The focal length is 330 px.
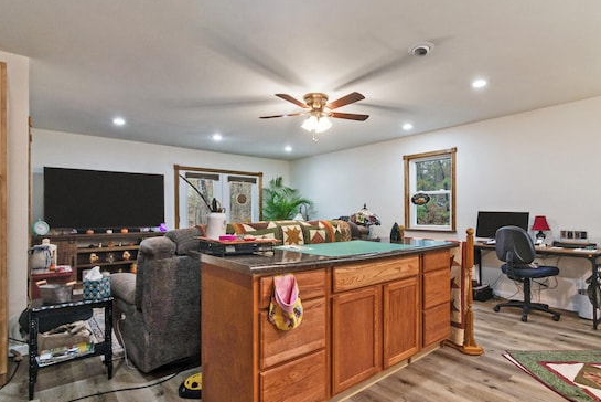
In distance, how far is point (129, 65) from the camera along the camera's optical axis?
305 cm

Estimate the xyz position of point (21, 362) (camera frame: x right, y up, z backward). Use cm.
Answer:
(-217, -127, -267)

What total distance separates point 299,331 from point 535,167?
13.1 feet

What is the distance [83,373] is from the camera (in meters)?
2.47

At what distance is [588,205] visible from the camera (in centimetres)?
363

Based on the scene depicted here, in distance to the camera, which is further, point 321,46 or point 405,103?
point 405,103

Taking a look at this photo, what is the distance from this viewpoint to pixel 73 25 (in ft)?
8.01

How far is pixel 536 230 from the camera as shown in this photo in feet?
12.9

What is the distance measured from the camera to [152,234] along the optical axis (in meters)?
5.92

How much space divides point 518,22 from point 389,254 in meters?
1.81

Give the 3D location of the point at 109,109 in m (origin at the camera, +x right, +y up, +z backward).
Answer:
(-2.37, 1.13, -4.32)

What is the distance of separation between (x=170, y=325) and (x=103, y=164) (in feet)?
14.8

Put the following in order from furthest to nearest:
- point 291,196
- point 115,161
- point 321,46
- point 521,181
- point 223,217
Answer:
point 291,196
point 115,161
point 521,181
point 321,46
point 223,217

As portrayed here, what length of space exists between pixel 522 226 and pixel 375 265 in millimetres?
3067

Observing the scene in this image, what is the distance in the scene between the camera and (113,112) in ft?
14.5

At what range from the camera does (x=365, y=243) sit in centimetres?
268

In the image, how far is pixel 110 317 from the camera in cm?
241

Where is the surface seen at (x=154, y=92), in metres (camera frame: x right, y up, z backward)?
(-1.55, 1.16, -3.69)

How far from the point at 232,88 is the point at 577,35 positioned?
2980 mm

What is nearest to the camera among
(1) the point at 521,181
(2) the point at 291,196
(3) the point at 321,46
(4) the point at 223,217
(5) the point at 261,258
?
(5) the point at 261,258

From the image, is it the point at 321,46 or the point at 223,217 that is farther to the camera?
the point at 321,46

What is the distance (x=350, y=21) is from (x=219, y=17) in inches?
34.2

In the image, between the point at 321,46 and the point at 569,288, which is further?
the point at 569,288
